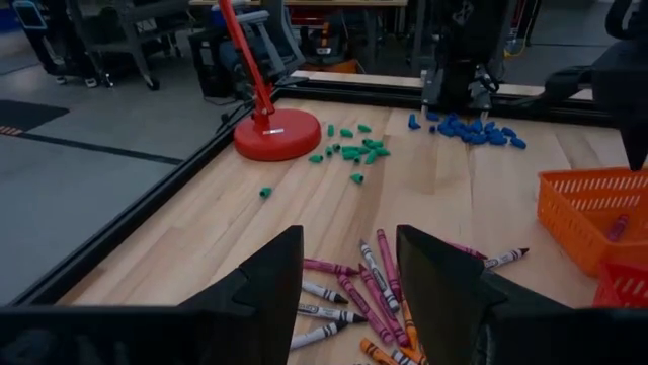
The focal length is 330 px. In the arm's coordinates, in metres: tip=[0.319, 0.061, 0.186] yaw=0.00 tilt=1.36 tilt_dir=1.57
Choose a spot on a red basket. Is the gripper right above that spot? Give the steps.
Red basket: pixel (631, 283)
Going straight down, the gripper lands: below the image
Gap right in the image ≈ 0.232 m
Gap up in the image ≈ 0.099 m
Image right, in the arm's axes = (cos(yaw), sin(yaw)) = (cos(0.00), sin(0.00)) = (1.000, 0.000)
Image up, in the arm's axes = (-sin(yaw), cos(yaw)) = (0.000, 1.000)
Move = gap right × image right + gap up × image up = 0.232 × (1.000, 0.000) + 0.099 × (0.000, 1.000) = (0.232, 0.099) m
Target = tip + move = (0.319, 0.061) + (0.232, 0.099) = (0.551, 0.160) m
Length of the move = √(0.232² + 0.099²) = 0.252 m
Lined up (within 0.02 m)? 0.252 ≥ 0.02, so no
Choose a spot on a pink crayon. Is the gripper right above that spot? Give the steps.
Pink crayon: pixel (377, 324)
Going straight down, the gripper lands: below the image
Gap right in the image ≈ 0.028 m
Gap up in the image ≈ 0.095 m
Image right, in the arm's axes = (cos(yaw), sin(yaw)) = (cos(0.00), sin(0.00)) = (1.000, 0.000)
Image up, in the arm's axes = (-sin(yaw), cos(yaw)) = (0.000, 1.000)
Move = gap right × image right + gap up × image up = 0.028 × (1.000, 0.000) + 0.095 × (0.000, 1.000) = (0.028, 0.095) m
Target = tip + move = (0.319, 0.061) + (0.028, 0.095) = (0.347, 0.156) m
Length of the move = √(0.028² + 0.095²) = 0.099 m
Lined up (within 0.02 m)? 0.099 ≥ 0.02, so no
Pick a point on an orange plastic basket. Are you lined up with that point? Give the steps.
Orange plastic basket: pixel (585, 197)
Going straight down, the gripper lands: below the image
Gap right in the image ≈ 0.290 m
Gap up in the image ≈ 0.234 m
Image right, in the arm's axes = (cos(yaw), sin(yaw)) = (cos(0.00), sin(0.00)) = (1.000, 0.000)
Image up, in the arm's axes = (-sin(yaw), cos(yaw)) = (0.000, 1.000)
Move = gap right × image right + gap up × image up = 0.290 × (1.000, 0.000) + 0.234 × (0.000, 1.000) = (0.290, 0.234) m
Target = tip + move = (0.319, 0.061) + (0.290, 0.234) = (0.609, 0.295) m
Length of the move = √(0.290² + 0.234²) = 0.373 m
Lined up (within 0.02 m)? 0.373 ≥ 0.02, so no
